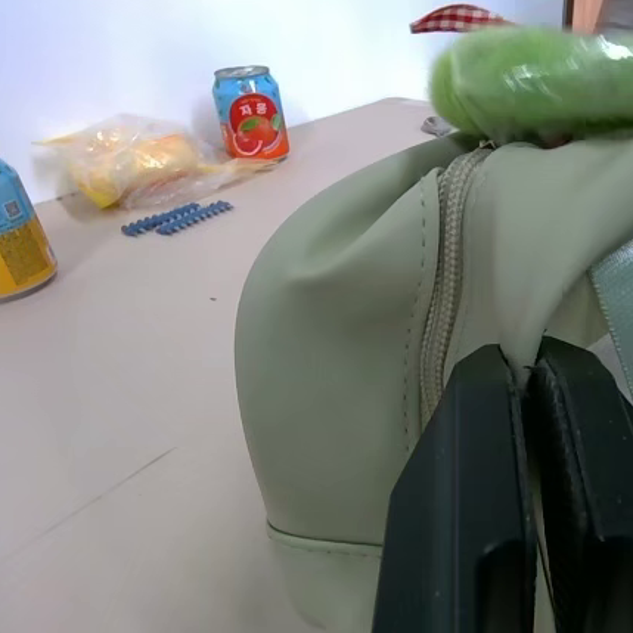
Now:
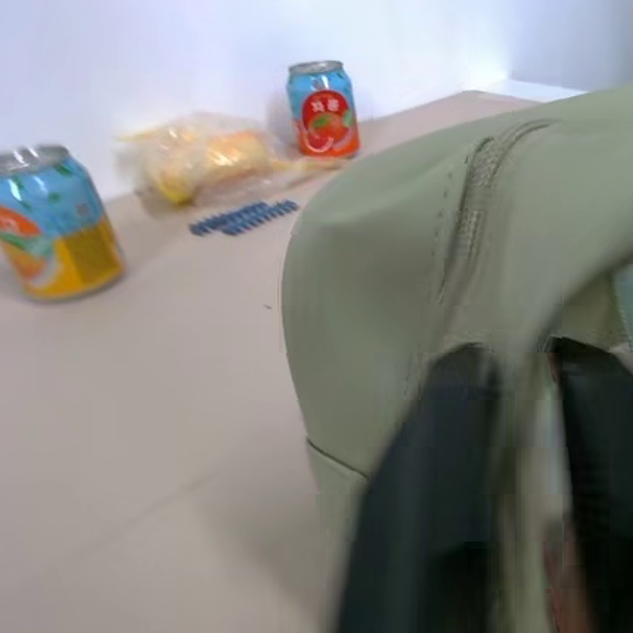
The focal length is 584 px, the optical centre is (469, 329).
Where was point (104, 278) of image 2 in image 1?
[35, 279]
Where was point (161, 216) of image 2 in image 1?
[89, 219]
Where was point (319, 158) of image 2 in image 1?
[249, 161]
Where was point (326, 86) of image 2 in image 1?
[254, 90]
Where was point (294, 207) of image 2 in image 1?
[228, 207]
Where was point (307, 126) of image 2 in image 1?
[236, 129]
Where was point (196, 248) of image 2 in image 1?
[131, 249]
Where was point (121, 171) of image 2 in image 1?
[42, 177]
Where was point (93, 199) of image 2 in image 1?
[23, 199]
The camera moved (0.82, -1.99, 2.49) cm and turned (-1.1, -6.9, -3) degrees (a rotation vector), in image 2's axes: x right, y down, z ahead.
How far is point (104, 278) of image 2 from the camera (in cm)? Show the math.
In image 1: (35, 279)
Lens distortion: too large to triangulate
Depth ≈ 38.3 cm
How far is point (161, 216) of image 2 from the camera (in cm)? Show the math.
In image 1: (89, 219)
Lens distortion: too large to triangulate
Depth ≈ 48.7 cm
